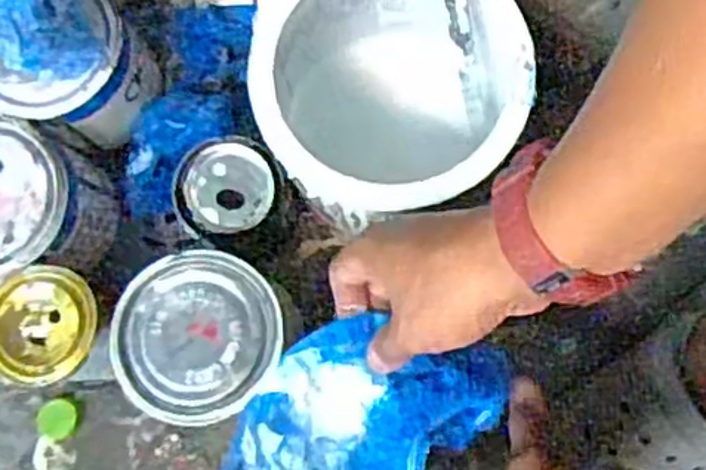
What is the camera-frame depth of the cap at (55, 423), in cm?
65.8
